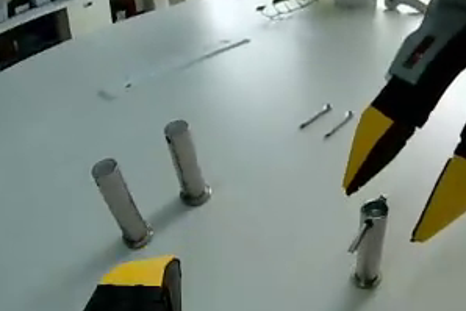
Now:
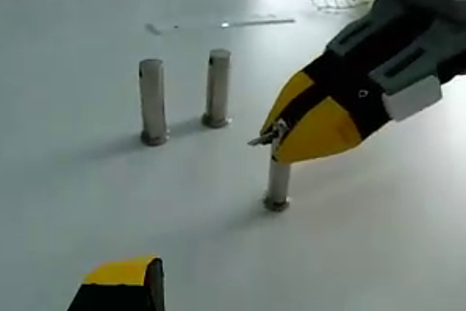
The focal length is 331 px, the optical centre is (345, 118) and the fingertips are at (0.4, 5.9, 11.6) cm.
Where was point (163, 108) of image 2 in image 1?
[133, 204]
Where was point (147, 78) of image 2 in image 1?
[107, 185]
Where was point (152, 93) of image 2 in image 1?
[115, 194]
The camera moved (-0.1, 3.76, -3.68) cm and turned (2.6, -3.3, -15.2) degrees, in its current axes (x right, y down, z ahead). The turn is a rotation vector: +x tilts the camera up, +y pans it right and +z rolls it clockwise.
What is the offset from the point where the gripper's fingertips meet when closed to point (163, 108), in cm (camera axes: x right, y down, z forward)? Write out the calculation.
Match in image 1: (133, 204)
Lens distortion: too large to triangulate
Depth by eye ≈ 22.6 cm
Right of the camera ≈ -14.0 cm
Down from the camera ≈ -0.7 cm
Offset = (right, down, depth) - fingertips = (-14.0, -0.7, 22.6) - (0.4, 5.9, 11.6) = (-14.4, -6.6, 11.0) cm
If I closed now, would that point be between the fingertips? no
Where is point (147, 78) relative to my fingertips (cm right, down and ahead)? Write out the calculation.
Match in image 1: (107, 185)
Lens distortion: too large to triangulate
Depth by eye ≈ 20.4 cm
Right of the camera ≈ -14.1 cm
Down from the camera ≈ -2.8 cm
Offset = (right, down, depth) - fingertips = (-14.1, -2.8, 20.4) - (0.4, 5.9, 11.6) = (-14.5, -8.7, 8.8) cm
If I closed now, would that point be between the fingertips? no
